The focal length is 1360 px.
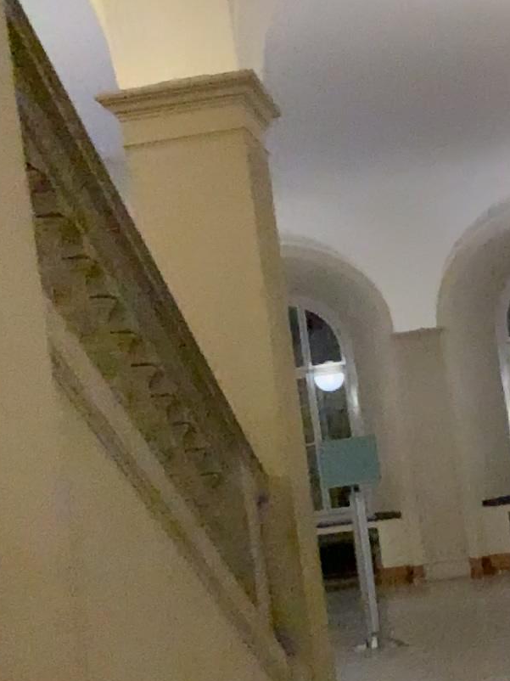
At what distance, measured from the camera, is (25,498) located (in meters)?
2.76

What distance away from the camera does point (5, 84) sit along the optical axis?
3152 millimetres

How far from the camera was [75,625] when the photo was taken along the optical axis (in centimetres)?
324

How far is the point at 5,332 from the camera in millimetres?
2873
